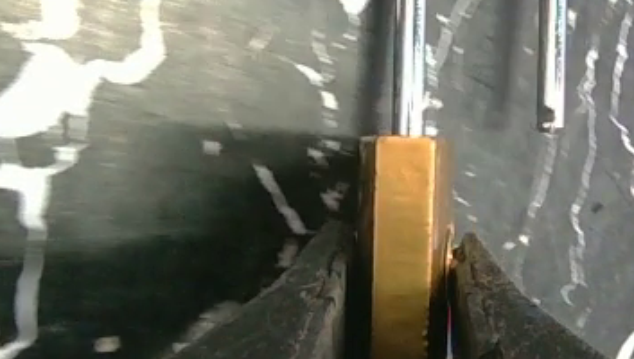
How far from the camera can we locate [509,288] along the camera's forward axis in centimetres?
11.1

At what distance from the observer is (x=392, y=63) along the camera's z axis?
0.167 metres

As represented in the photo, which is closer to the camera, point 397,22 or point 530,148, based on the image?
point 397,22

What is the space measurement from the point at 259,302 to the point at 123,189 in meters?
0.046

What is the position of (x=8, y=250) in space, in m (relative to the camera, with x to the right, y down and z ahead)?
(-0.049, 0.011, 0.132)

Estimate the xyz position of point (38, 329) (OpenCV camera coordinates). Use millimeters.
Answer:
(-46, 25, 137)

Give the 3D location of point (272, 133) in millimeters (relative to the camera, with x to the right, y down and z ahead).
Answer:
(-8, -9, 154)

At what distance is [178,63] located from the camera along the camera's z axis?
14.3 centimetres

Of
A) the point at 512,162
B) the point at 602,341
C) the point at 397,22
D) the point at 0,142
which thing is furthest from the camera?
the point at 512,162

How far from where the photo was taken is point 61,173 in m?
0.135

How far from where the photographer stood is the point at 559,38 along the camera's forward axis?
18.9cm

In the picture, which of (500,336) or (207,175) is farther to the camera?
(207,175)

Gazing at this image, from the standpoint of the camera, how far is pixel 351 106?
16.4 centimetres

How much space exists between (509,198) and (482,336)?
0.095m

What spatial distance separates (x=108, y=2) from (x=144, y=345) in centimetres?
6.1

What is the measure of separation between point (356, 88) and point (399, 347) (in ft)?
0.192

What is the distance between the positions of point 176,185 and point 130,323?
2.6 cm

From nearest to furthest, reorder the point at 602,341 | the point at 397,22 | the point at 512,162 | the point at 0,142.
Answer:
1. the point at 602,341
2. the point at 0,142
3. the point at 397,22
4. the point at 512,162

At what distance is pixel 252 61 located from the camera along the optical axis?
0.492 ft

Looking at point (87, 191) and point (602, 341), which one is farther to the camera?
point (87, 191)

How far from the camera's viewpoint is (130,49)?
138mm

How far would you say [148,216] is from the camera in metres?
0.144

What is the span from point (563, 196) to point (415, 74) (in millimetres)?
63
